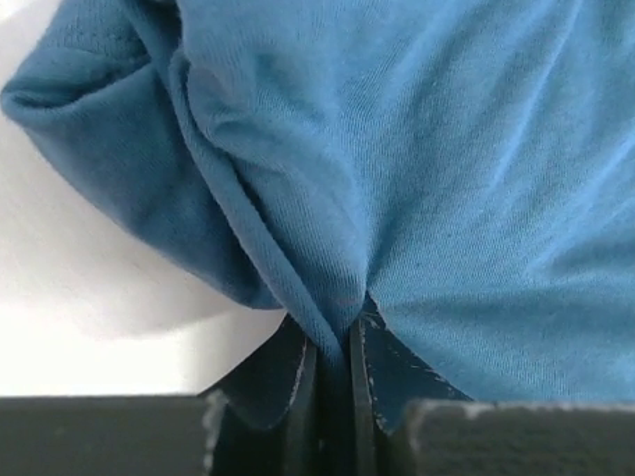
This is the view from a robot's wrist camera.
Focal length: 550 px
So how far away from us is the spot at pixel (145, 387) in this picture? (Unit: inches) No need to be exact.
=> 6
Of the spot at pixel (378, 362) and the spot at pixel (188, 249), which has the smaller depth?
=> spot at pixel (378, 362)
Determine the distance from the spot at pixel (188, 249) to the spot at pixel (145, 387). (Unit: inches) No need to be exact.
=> 2
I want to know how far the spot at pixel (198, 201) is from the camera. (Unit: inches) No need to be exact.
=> 4
